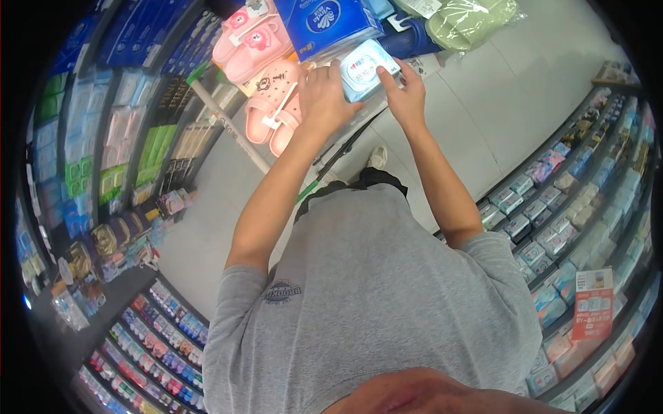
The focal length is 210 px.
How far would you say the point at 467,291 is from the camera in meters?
0.192

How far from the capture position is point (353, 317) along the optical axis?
19.8cm

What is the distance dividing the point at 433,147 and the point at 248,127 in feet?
1.289

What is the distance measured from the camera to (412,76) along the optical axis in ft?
0.946

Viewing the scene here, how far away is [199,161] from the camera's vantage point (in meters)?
1.426

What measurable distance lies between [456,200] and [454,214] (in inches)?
0.96

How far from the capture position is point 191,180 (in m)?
1.499

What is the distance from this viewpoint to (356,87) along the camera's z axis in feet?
1.102

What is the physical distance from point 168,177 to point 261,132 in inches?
54.23

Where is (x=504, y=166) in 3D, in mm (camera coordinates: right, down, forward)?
(1142, -357, 1148)

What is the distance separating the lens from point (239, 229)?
0.303 m

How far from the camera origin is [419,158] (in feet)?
1.132

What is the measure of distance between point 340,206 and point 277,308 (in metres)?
0.241

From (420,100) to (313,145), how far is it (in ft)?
0.630

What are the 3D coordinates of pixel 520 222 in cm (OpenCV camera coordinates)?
(100.6, 3.2, 88.6)

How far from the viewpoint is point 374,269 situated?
243 millimetres

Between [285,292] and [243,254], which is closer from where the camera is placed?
[285,292]

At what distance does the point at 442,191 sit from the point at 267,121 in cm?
35.3

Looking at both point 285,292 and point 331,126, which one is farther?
point 331,126

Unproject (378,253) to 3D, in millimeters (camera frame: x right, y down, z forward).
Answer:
(47, 47, 267)
